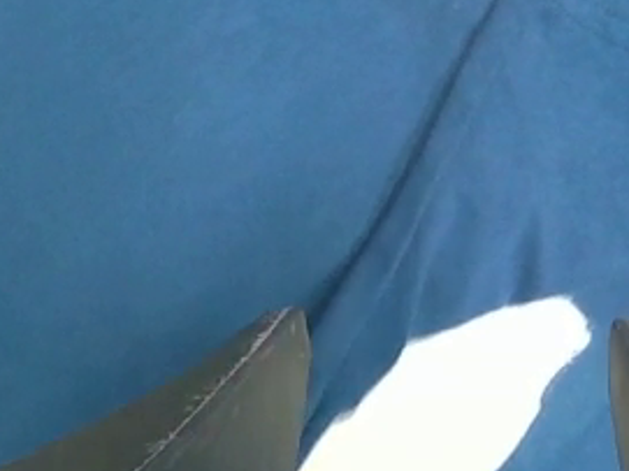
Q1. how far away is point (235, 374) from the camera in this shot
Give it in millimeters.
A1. 116 millimeters

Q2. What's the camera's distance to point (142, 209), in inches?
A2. 7.4 inches

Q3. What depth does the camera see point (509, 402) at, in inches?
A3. 9.3 inches

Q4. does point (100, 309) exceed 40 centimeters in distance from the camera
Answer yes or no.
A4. no

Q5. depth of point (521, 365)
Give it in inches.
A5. 9.3 inches

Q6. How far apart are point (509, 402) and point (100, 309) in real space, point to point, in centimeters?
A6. 10.9 centimeters

